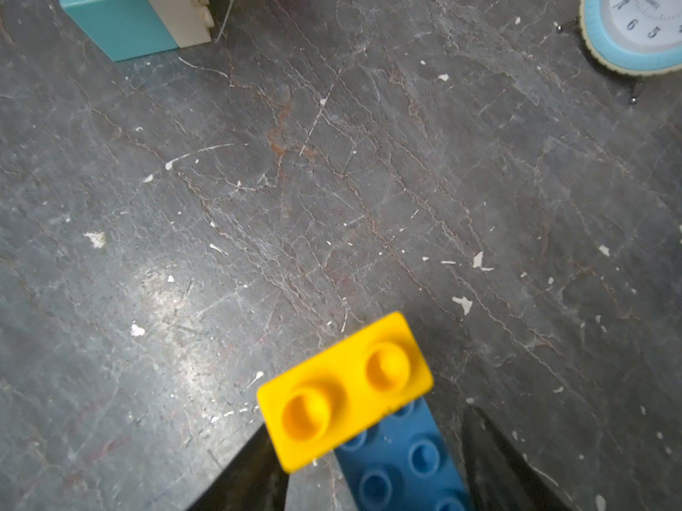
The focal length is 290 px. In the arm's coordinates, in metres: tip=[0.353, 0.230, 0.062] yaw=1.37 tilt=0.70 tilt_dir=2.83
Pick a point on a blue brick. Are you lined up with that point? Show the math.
Blue brick: at (401, 474)
Where the gripper would land if lowered straight down: (383, 419)
Error right in the image ≈ 0.004 m
Error up in the image ≈ -0.011 m
Image right, in the arm's axes = (cos(yaw), sin(yaw)) = (cos(1.37), sin(1.37)) = (0.199, 0.980)
Image up, in the arm's axes = (-sin(yaw), cos(yaw)) = (-0.980, 0.199)
Move = error right × image right + error up × image up = 0.004 × (0.199, 0.980) + (-0.011) × (-0.980, 0.199) = (0.012, 0.002) m
Goal = tip + move = (0.353, 0.230) + (0.012, 0.002) = (0.365, 0.232) m
Length of the move = √(0.012² + 0.002²) = 0.012 m
Lined up (within 0.02 m)? 0.012 < 0.02, so yes
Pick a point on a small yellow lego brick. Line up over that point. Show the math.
Small yellow lego brick: at (333, 396)
Where the gripper would land if lowered straight down: (383, 419)
Error right in the image ≈ -0.014 m
Error up in the image ≈ 0.015 m
Image right, in the arm's axes = (cos(yaw), sin(yaw)) = (cos(1.37), sin(1.37)) = (0.199, 0.980)
Image up, in the arm's axes = (-sin(yaw), cos(yaw)) = (-0.980, 0.199)
Move = error right × image right + error up × image up = -0.014 × (0.199, 0.980) + 0.015 × (-0.980, 0.199) = (-0.017, -0.011) m
Goal = tip + move = (0.353, 0.230) + (-0.017, -0.011) = (0.336, 0.219) m
Length of the move = √((-0.017)² + (-0.011)²) = 0.02025 m
Lined up before the move (within 0.02 m)? 0.02025 ≥ 0.02, so no
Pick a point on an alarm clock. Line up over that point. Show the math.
Alarm clock: at (645, 38)
Where the gripper would land if lowered straight down: (383, 419)
Error right in the image ≈ 0.140 m
Error up in the image ≈ 0.168 m
Image right, in the arm's axes = (cos(yaw), sin(yaw)) = (cos(1.37), sin(1.37)) = (0.199, 0.980)
Image up, in the arm's axes = (-sin(yaw), cos(yaw)) = (-0.980, 0.199)
Move = error right × image right + error up × image up = 0.140 × (0.199, 0.980) + 0.168 × (-0.980, 0.199) = (-0.137, 0.171) m
Goal = tip + move = (0.353, 0.230) + (-0.137, 0.171) = (0.216, 0.401) m
Length of the move = √((-0.137)² + 0.171²) = 0.219 m
Lined up before the move (within 0.02 m)? 0.219 ≥ 0.02, so no
